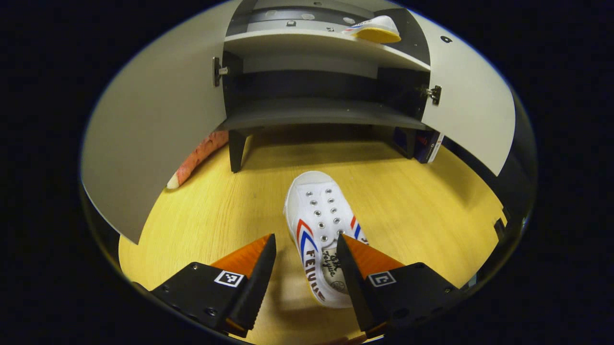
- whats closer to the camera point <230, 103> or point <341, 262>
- point <341, 262>
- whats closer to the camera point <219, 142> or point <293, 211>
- point <293, 211>
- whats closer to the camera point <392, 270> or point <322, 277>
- point <392, 270>
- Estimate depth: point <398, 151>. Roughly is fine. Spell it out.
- forty centimetres
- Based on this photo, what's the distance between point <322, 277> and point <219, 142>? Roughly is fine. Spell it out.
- forty centimetres
